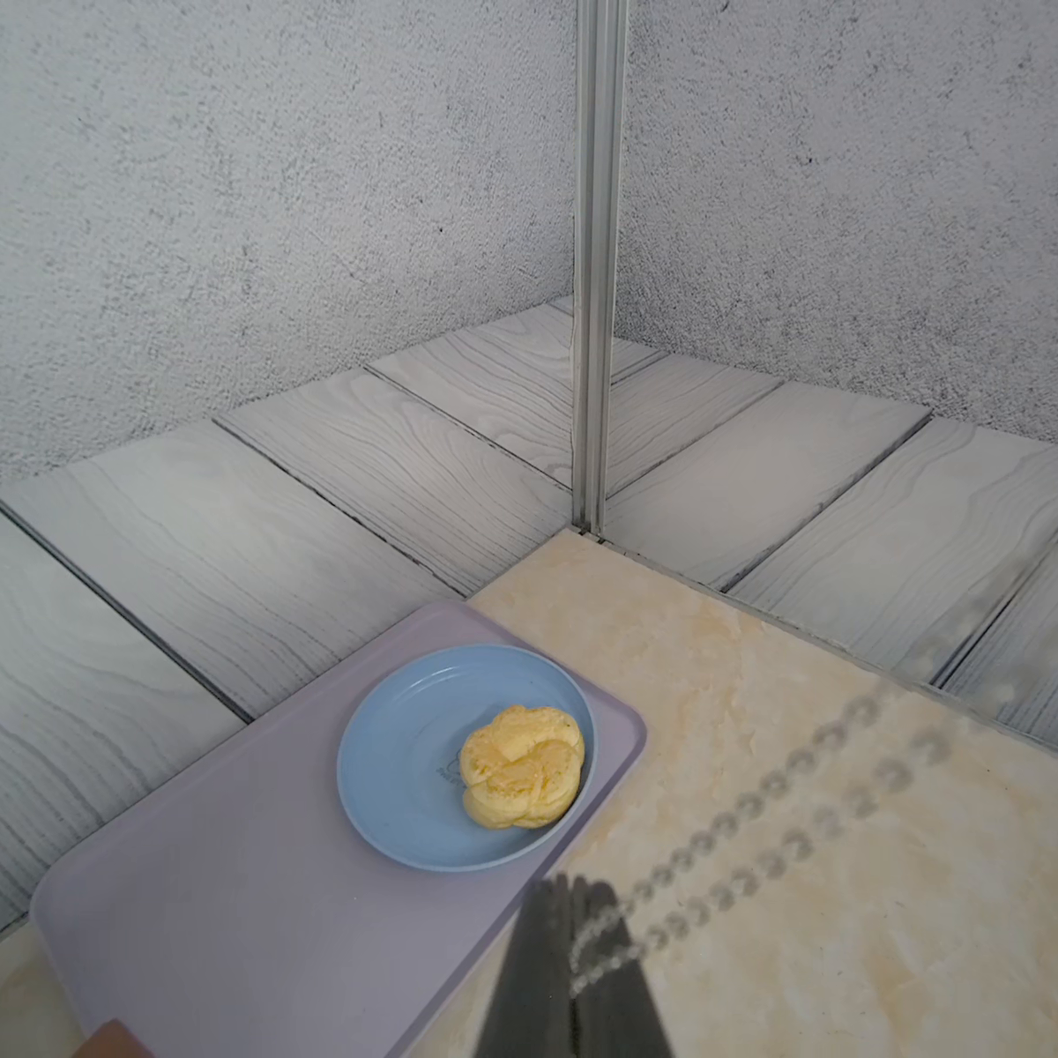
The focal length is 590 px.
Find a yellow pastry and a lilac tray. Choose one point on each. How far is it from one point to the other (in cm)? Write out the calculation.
Yellow pastry: pixel (522, 755), depth ≈ 43.2 cm
Lilac tray: pixel (227, 927), depth ≈ 37.2 cm
Offset in the image plane ≈ 20.1 cm
Depth offset = 43.2 - 37.2 = 6.0 cm
Distance = √(offset in the image plane² + depth offset²) = √(20.1² + 6.0²) = 21.0 cm
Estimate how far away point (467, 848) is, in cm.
40.6
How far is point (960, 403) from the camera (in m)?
0.720
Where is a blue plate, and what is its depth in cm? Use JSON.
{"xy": [445, 692], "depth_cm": 50.9}
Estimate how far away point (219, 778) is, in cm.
44.6
